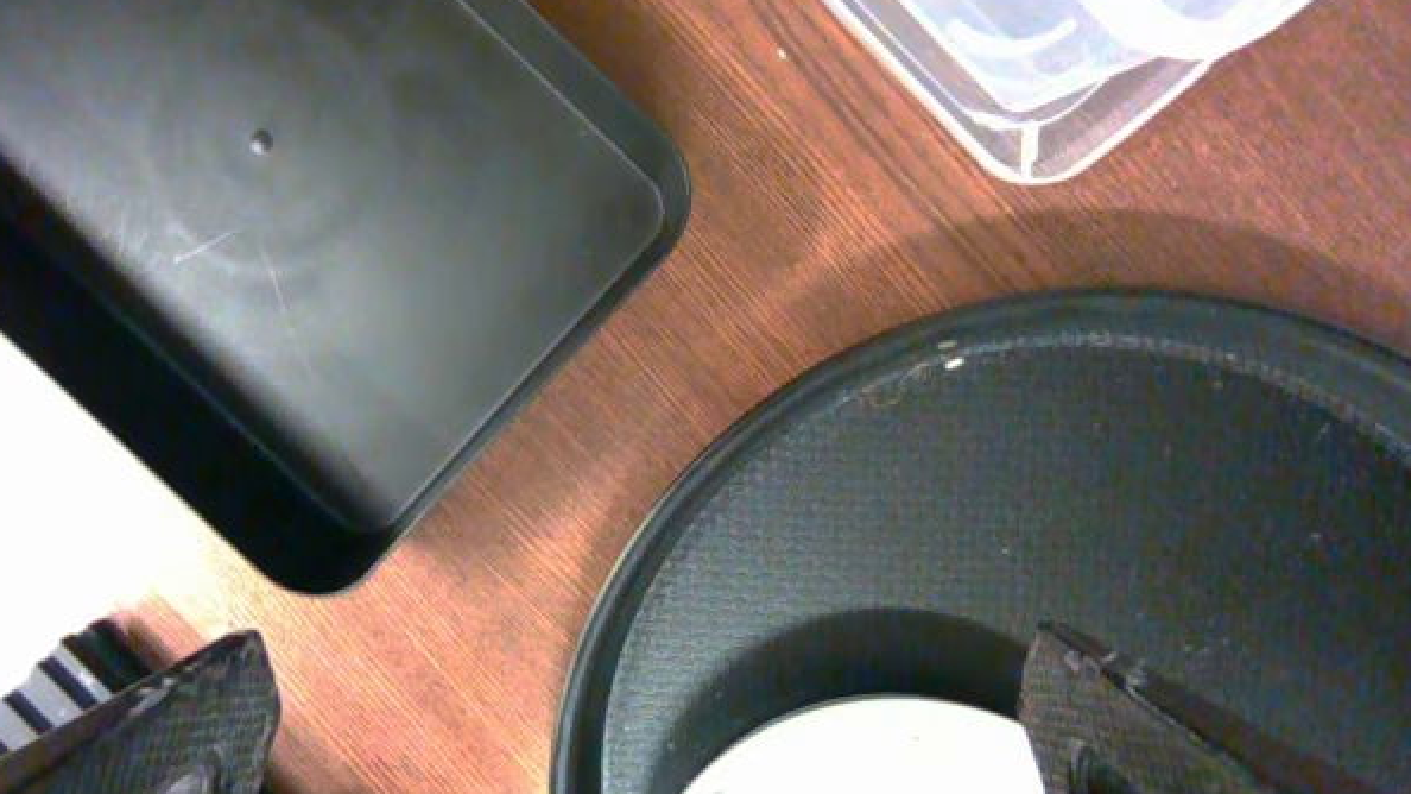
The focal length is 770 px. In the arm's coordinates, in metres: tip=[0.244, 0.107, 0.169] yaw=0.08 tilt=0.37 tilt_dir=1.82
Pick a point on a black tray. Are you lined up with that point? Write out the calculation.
Black tray: pixel (355, 193)
Going straight down, the gripper lands at: (686, 448)
Error right in the picture ≈ -0.117 m
Error up in the picture ≈ 0.089 m
Picture right, in the arm's axes = (cos(yaw), sin(yaw)) = (cos(0.08), sin(0.08)) = (0.997, 0.080)
Picture up, in the arm's axes = (-sin(yaw), cos(yaw)) = (-0.080, 0.997)
Move = error right × picture right + error up × picture up = -0.117 × (0.997, 0.080) + 0.089 × (-0.080, 0.997) = (-0.124, 0.079) m
Target = tip + move = (0.244, 0.107) + (-0.124, 0.079) = (0.120, 0.186) m
Length of the move = √((-0.124)² + 0.079²) = 0.147 m
Lined up (within 0.02 m)? 0.147 ≥ 0.02, so no
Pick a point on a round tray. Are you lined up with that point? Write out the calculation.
Round tray: pixel (1098, 462)
Going straight down, the gripper lands at: (686, 448)
Error right in the picture ≈ 0.141 m
Error up in the picture ≈ -0.001 m
Picture right, in the arm's axes = (cos(yaw), sin(yaw)) = (cos(0.08), sin(0.08)) = (0.997, 0.080)
Picture up, in the arm's axes = (-sin(yaw), cos(yaw)) = (-0.080, 0.997)
Move = error right × picture right + error up × picture up = 0.141 × (0.997, 0.080) + (-0.001) × (-0.080, 0.997) = (0.141, 0.010) m
Target = tip + move = (0.244, 0.107) + (0.141, 0.010) = (0.385, 0.117) m
Length of the move = √(0.141² + 0.010²) = 0.141 m
Lined up (within 0.02 m)? 0.141 ≥ 0.02, so no
